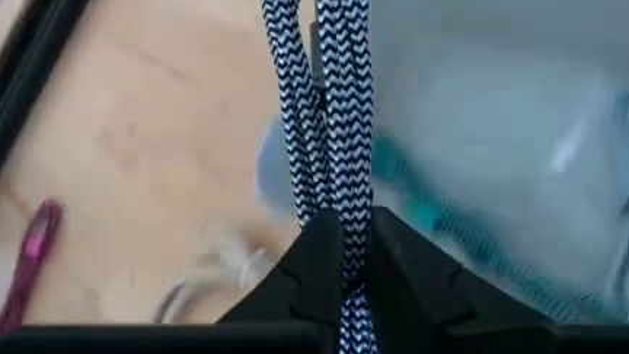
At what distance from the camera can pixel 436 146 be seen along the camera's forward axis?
10.17 inches

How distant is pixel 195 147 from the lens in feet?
1.135

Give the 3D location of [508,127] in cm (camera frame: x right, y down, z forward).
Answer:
(9.9, -2.6, 24.2)

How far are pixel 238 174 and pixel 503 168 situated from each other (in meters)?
0.169

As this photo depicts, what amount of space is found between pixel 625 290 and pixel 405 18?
0.534ft

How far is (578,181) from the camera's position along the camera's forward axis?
222 mm

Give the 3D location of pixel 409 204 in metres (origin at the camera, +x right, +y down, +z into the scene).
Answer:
(0.050, 0.014, 0.253)

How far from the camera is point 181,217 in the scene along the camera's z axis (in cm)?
33.8

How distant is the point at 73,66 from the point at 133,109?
4.39 inches

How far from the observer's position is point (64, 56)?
456mm

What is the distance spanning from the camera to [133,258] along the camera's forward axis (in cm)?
35.3

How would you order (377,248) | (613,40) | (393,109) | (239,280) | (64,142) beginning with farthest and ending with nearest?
(64,142)
(239,280)
(393,109)
(613,40)
(377,248)

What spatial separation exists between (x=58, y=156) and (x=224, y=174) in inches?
7.82

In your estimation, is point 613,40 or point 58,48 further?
point 58,48

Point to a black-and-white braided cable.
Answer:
(316, 70)

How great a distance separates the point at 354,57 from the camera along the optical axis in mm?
97

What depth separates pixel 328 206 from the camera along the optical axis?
108mm
